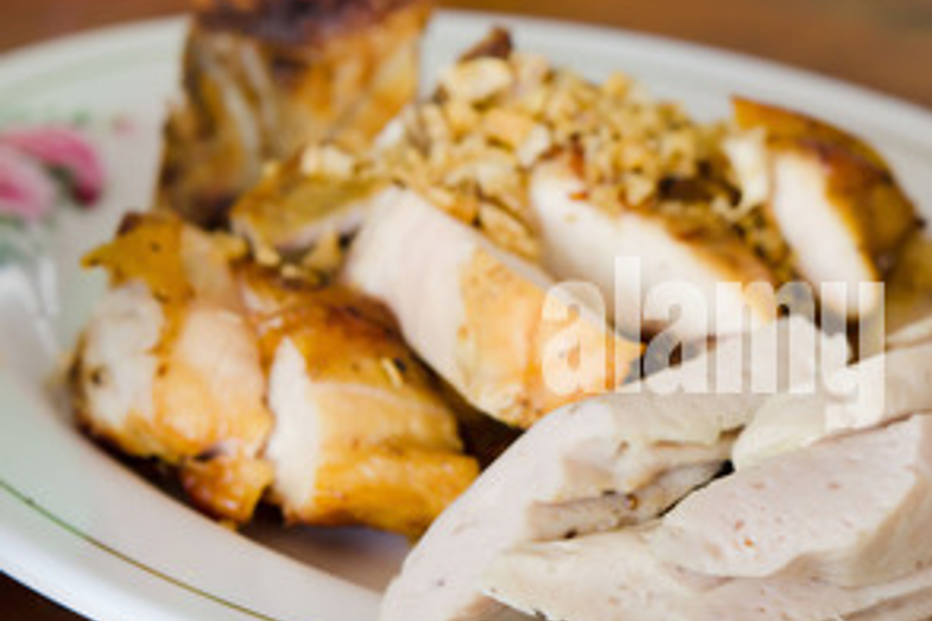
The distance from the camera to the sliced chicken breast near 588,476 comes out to 0.374 meters.
